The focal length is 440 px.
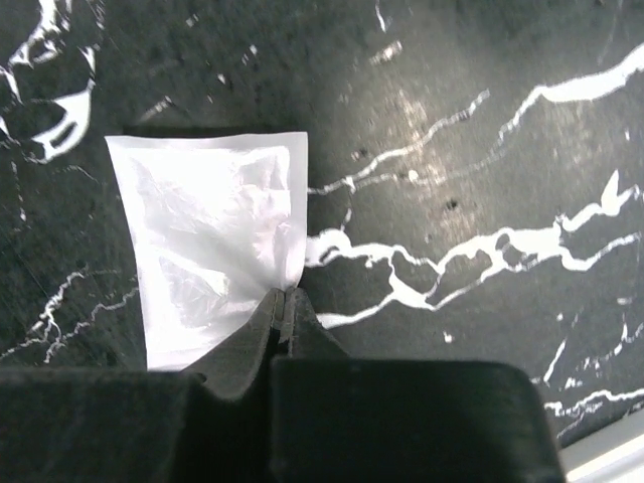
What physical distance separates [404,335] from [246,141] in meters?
0.09

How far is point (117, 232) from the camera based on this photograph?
14.3cm

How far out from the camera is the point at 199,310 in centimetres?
15.4

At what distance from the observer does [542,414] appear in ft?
0.11

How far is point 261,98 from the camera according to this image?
130 millimetres

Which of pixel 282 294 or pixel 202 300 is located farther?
pixel 202 300

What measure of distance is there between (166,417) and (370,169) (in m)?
0.12

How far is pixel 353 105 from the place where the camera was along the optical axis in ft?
0.43

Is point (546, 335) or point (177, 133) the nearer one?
point (177, 133)

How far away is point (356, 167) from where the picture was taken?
137 millimetres

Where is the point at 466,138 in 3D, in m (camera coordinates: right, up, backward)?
(0.044, 0.031, -0.135)

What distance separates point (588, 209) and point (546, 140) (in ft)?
0.09

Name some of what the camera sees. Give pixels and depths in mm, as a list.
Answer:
- packet (202, 252): 146 mm

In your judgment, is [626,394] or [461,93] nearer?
[461,93]

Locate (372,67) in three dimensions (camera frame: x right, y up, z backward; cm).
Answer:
(1.5, 5.1, -12.8)

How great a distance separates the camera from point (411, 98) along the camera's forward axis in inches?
5.14

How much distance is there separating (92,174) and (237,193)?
4.7 centimetres

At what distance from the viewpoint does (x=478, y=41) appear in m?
0.13
